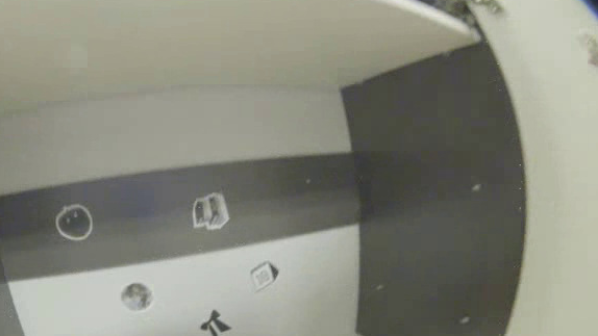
Input: What is the distance between the camera and point (163, 233) in centimeters? Digits only.
Output: 36.0
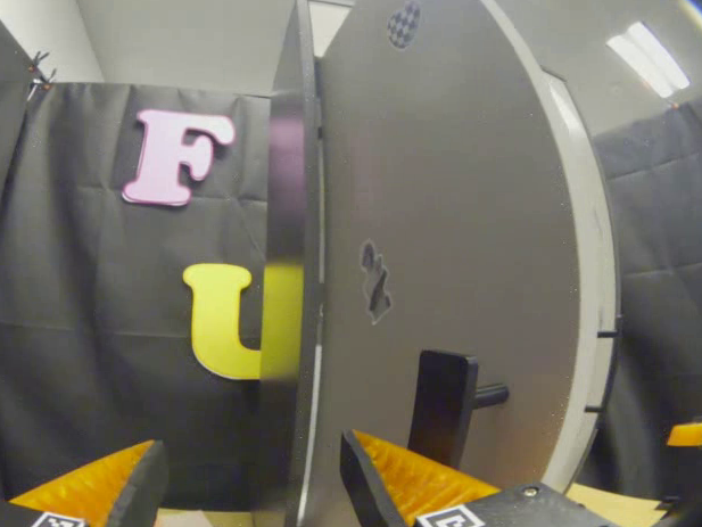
Input: What is the distance between the camera and point (21, 123) in centimeters? Digits only.
Output: 66.7
